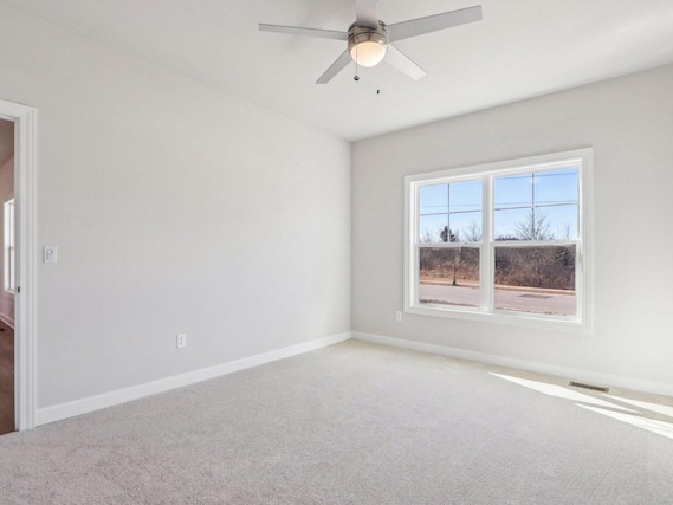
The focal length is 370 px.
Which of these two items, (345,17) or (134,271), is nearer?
(345,17)

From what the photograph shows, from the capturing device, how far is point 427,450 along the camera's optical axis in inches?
89.5

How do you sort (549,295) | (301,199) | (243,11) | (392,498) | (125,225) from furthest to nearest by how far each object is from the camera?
(301,199), (549,295), (125,225), (243,11), (392,498)

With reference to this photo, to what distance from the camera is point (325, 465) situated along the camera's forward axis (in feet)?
6.97

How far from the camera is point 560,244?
3629 millimetres

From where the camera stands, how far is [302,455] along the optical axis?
2.23 metres

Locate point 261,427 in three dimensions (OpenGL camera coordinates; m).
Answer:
(-0.51, -1.20, -2.59)

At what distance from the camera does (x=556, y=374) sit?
11.7 feet

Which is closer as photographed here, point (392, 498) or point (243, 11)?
point (392, 498)

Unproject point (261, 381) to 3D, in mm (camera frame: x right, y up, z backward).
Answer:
(-690, -1203, -3529)

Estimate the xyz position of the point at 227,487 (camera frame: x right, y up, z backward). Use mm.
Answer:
(-552, -1200, -1936)

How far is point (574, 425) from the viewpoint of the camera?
2557mm

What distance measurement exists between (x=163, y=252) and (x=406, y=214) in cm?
282

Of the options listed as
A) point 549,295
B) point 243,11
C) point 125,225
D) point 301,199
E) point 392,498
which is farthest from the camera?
point 301,199

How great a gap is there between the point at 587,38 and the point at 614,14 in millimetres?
268

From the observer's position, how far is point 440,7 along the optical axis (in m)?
2.41

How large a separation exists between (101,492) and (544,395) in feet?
10.3

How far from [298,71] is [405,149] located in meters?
1.92

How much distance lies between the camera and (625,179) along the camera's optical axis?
321cm

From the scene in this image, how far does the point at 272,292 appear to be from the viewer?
4252 millimetres

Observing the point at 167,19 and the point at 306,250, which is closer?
the point at 167,19

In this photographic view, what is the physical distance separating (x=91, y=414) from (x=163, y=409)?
19.4 inches

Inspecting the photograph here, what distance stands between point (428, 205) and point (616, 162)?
196 centimetres
